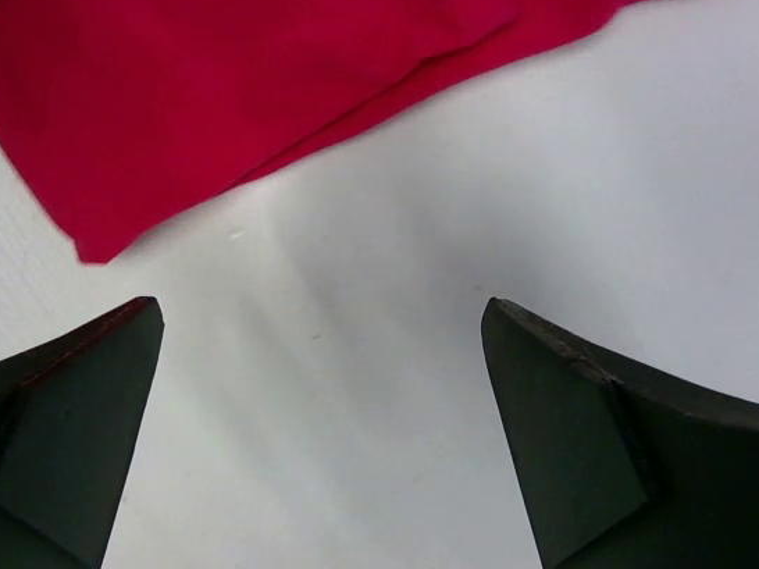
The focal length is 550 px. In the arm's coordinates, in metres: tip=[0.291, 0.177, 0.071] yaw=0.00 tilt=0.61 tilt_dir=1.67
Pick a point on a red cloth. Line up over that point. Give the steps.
Red cloth: pixel (152, 53)
Where the gripper would land: (335, 243)
Error right in the image ~ -0.065 m
Error up in the image ~ 0.072 m
Image right, in the arm's axes = (cos(yaw), sin(yaw)) = (cos(0.00), sin(0.00)) = (1.000, 0.000)
Image up, in the arm's axes = (-sin(yaw), cos(yaw)) = (0.000, 1.000)
Move = error right * image right + error up * image up = -0.065 * (1.000, 0.000) + 0.072 * (0.000, 1.000) = (-0.065, 0.072) m
New position = tip + move = (0.291, 0.177) + (-0.065, 0.072) = (0.226, 0.249) m
Distance to move = sqrt((-0.065)**2 + 0.072**2) = 0.097 m
Lined up before moving (within 0.02 m)? 0.097 >= 0.02, so no
